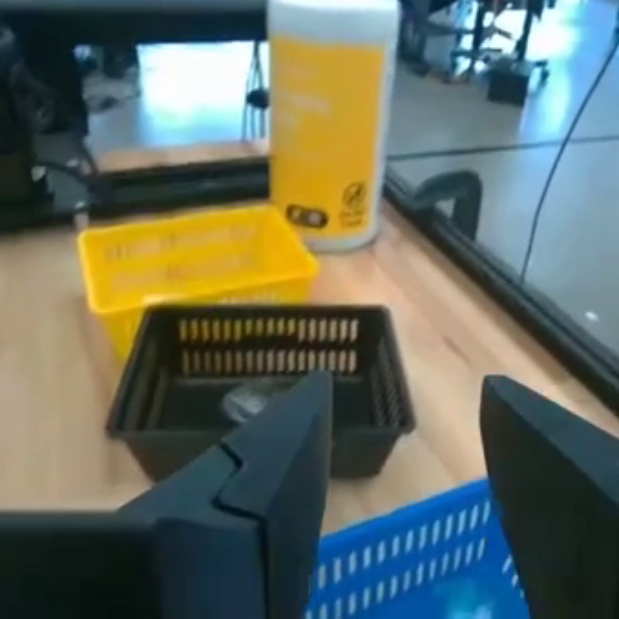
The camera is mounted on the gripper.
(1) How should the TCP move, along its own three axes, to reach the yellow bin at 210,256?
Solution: 0.136 m left, then 0.088 m down, then 0.375 m forward.
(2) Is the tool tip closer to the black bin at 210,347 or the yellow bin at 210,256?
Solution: The black bin.
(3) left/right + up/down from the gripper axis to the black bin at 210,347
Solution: 0.110 m left, then 0.114 m down.
